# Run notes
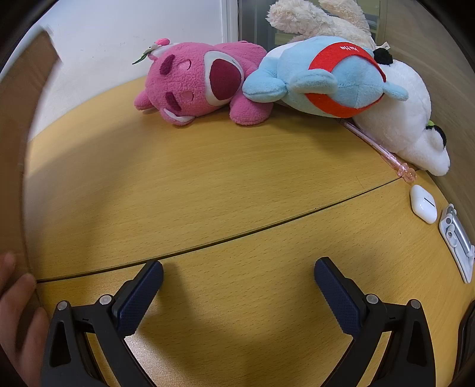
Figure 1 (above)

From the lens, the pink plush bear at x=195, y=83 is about 16.5cm away.
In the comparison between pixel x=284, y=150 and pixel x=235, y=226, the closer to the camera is pixel x=235, y=226.
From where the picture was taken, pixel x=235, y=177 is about 15.9cm away.
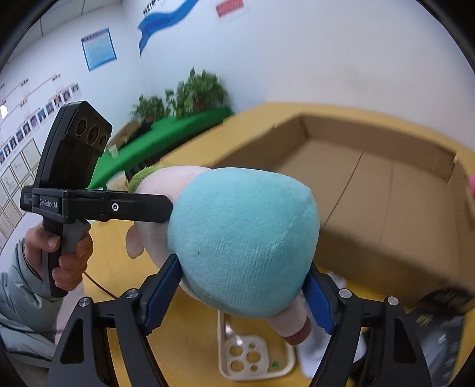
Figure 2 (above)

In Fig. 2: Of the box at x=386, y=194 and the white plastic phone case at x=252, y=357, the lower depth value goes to the white plastic phone case.
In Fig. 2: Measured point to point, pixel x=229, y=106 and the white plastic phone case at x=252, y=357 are 143.3cm apart.
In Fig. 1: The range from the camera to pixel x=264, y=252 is 11.9cm.
